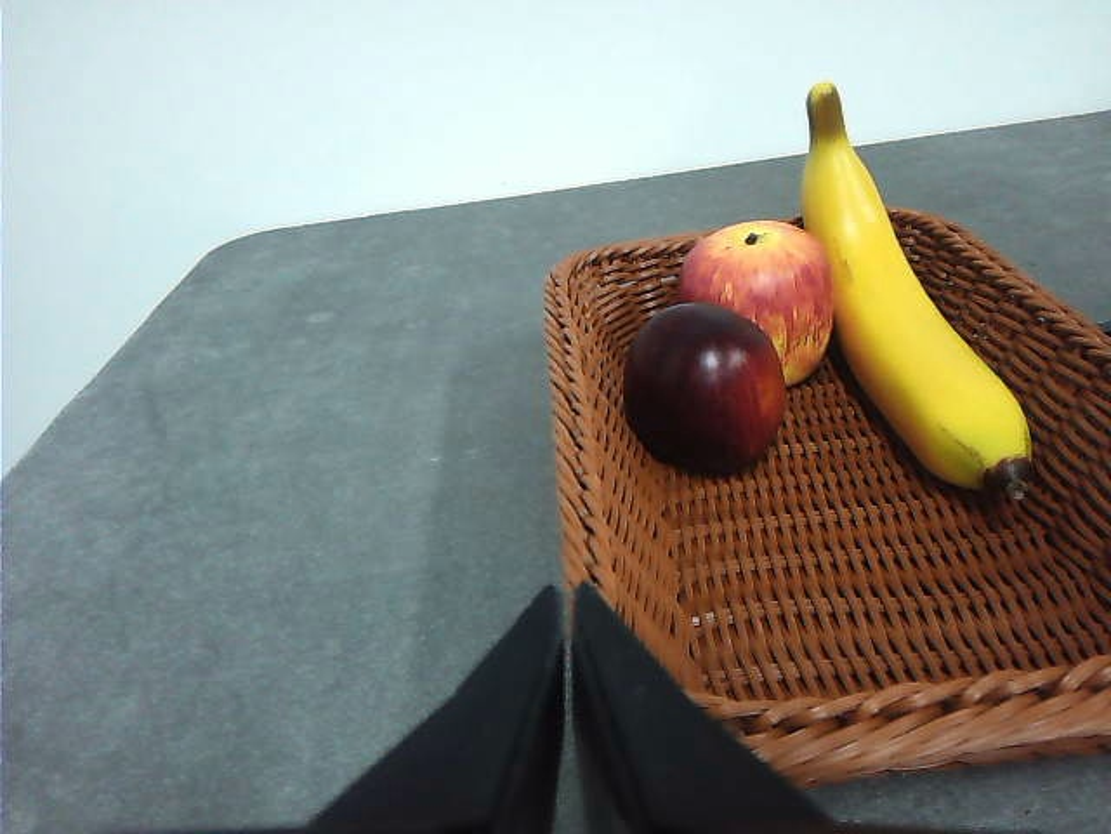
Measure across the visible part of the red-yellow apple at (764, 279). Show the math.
True size ≈ 6.9 cm
Edges: (711, 234), (830, 335)
Apparent size = sqrt((830 - 711)^2 + (335 - 234)^2) = 156 px
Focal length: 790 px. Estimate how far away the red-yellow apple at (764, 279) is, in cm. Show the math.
Distance from the camera = focal length * true size / apparent size = 790 * 6.9 / 156 = 34.9 cm
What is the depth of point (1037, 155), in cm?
62.8
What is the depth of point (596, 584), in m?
0.203
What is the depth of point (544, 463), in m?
0.355
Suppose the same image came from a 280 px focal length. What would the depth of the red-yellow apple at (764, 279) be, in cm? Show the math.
Distance from the camera = focal length * true size / apparent size = 280 * 6.9 / 156 = 12.4 cm
